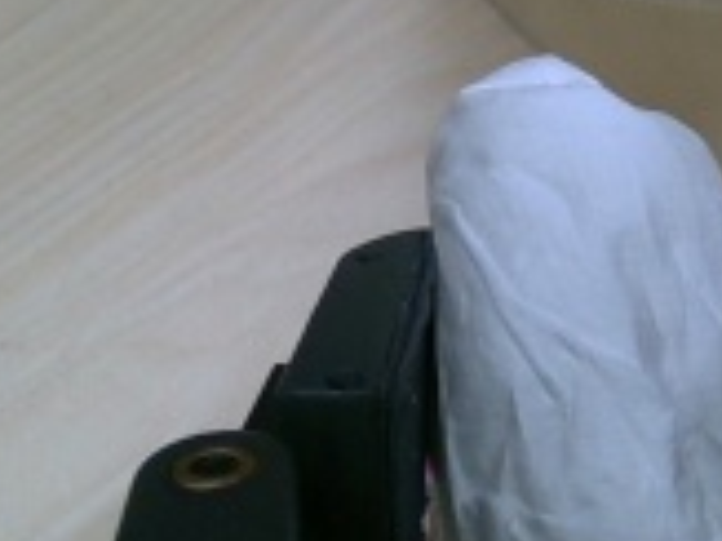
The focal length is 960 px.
What is the depth value of the white crumpled wad at pixel [595, 401]? I need it in centimetres. Reply in plain English.
=> 8.8 centimeters.
For my depth test, please say which of the point at [365, 325] and the point at [157, 250] is the farther object. Reply in plain English.
=> I'd go with the point at [157, 250].
Estimate, in the real 3D scene, the distance from the white crumpled wad at pixel [595, 401] to the point at [254, 450]. I need it in centimetres. Reply in plain English.
=> It's about 3.2 centimeters.
dist the point at [675, 268] to the point at [236, 361]? I need it in centimetres. Reply in plain English.
=> Looks like 15.4 centimeters.
Is the point at [440, 339] farther from the camera than the point at [626, 59]?
=> no
Find the depth of the point at [254, 450]. I need it in centimetres. Reply in plain English.
=> 7.5 centimeters or so.
Determine the distance from the point at [440, 339] to the point at [157, 250]. I need it in centimetres. Reply in plain English.
=> Roughly 16.4 centimeters in a straight line.
